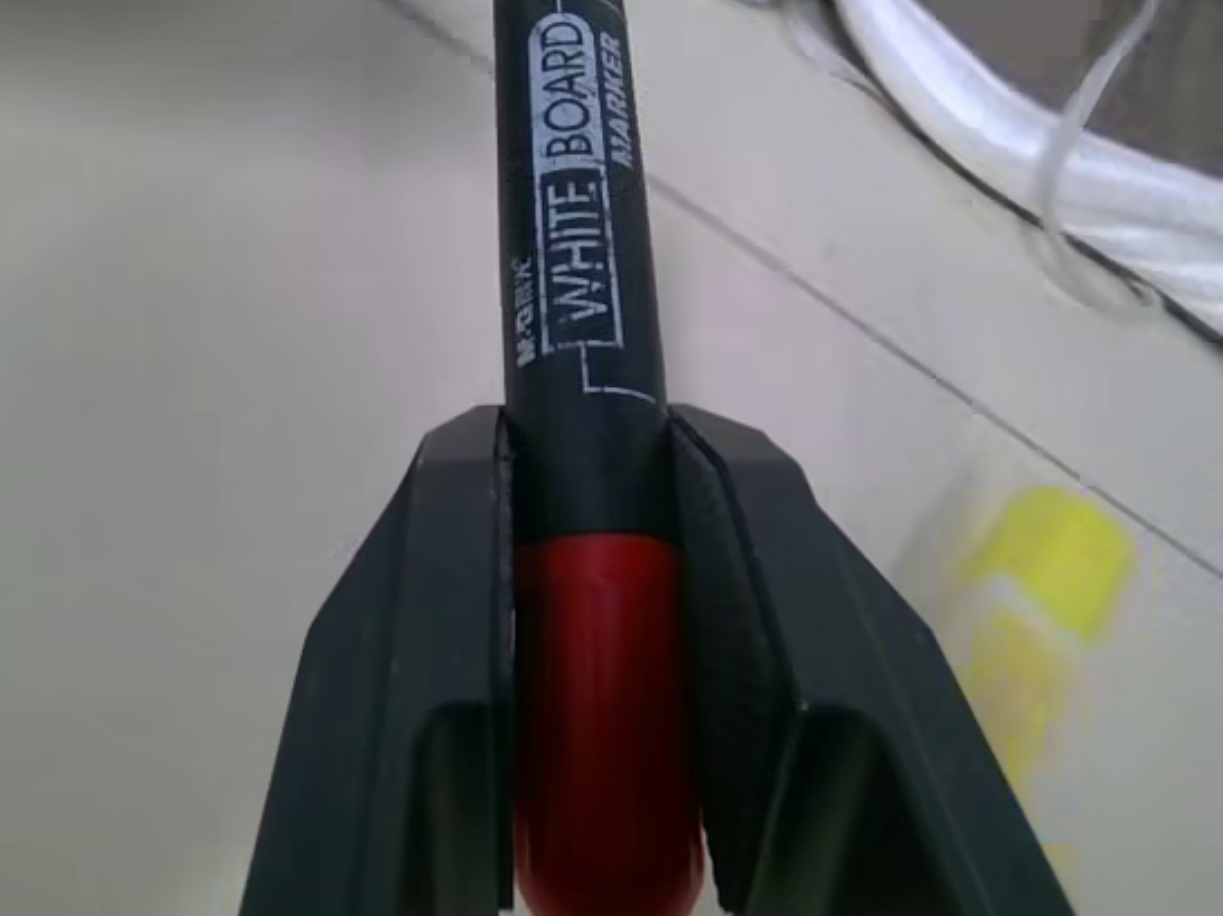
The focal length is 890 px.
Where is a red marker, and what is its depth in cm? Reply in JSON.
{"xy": [608, 805], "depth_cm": 7.0}
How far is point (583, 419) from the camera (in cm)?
8.6
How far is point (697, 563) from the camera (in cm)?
7.6
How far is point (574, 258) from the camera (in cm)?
9.5
